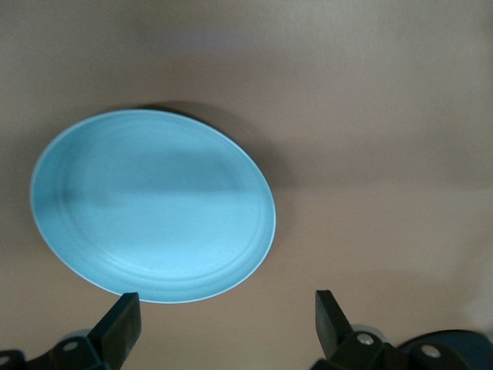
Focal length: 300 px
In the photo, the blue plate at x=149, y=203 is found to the left of the gripper.
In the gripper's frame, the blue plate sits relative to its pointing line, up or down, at 3.2 centimeters up.
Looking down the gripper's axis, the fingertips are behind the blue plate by 10.8 centimeters.
